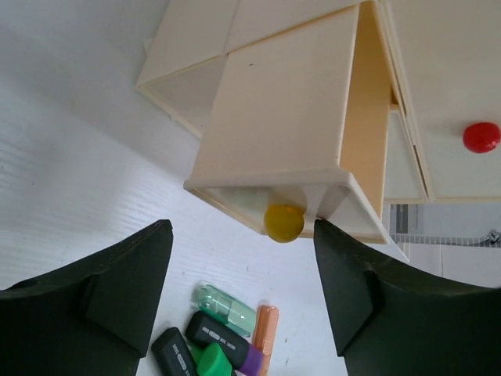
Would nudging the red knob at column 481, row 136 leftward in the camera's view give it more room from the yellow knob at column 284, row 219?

no

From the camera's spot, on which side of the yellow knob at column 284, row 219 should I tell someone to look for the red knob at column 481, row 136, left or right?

right

